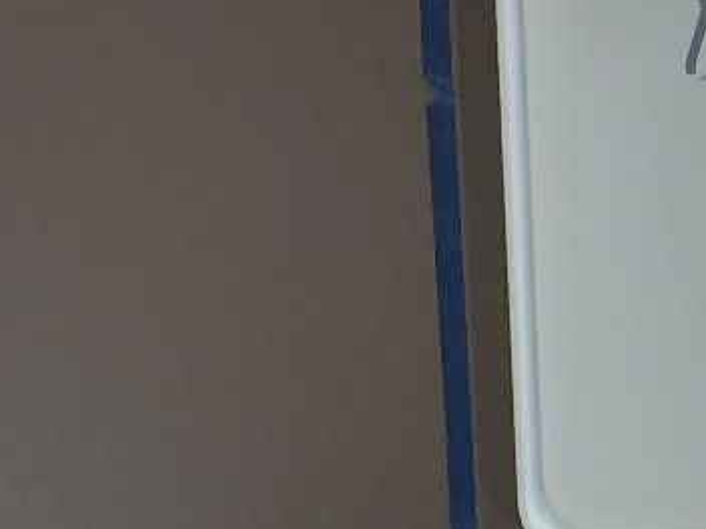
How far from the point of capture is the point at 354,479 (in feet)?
1.181

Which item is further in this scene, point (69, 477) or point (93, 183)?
point (69, 477)

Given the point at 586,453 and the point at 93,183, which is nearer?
the point at 93,183

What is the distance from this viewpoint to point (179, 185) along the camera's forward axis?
13.08 inches

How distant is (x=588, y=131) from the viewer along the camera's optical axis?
331 mm

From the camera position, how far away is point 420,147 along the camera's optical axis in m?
0.332

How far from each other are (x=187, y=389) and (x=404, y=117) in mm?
129

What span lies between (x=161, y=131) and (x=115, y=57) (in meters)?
0.031

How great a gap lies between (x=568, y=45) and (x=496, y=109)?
0.106 feet

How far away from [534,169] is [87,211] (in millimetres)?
161

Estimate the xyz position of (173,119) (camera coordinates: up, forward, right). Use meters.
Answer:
(0.052, 0.327, -0.064)

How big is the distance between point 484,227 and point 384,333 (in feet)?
0.175

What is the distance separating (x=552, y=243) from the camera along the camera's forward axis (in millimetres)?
339

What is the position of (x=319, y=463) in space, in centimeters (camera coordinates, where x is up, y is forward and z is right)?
(-7.5, 35.8, -1.3)

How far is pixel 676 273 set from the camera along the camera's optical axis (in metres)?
0.343

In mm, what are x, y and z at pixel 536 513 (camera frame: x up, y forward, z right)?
(-91, 358, 67)

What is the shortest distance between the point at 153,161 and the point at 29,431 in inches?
4.54

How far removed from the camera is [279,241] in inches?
13.32

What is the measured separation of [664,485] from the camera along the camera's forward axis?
1.185 feet

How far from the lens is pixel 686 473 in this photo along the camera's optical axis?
1.183ft
